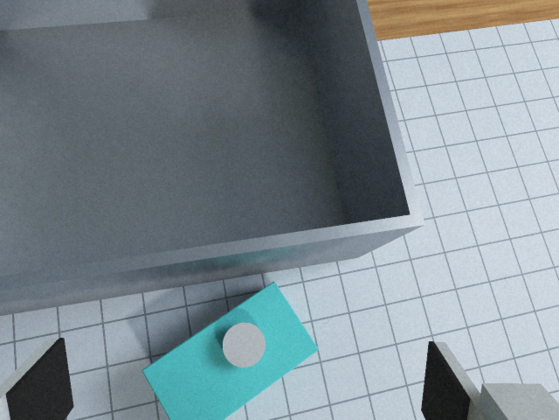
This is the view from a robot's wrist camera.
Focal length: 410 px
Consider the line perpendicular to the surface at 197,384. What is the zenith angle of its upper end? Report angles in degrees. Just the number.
0
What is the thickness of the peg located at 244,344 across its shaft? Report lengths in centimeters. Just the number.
1.9
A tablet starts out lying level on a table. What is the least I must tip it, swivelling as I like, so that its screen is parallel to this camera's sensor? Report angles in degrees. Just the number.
16
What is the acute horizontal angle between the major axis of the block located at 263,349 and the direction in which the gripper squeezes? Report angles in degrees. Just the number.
34
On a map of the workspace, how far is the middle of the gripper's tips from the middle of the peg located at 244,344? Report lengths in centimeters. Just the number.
0.5
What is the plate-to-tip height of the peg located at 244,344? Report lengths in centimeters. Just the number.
0.7
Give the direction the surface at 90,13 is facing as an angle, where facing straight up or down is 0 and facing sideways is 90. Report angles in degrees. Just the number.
90
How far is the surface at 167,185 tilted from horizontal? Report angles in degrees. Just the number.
0
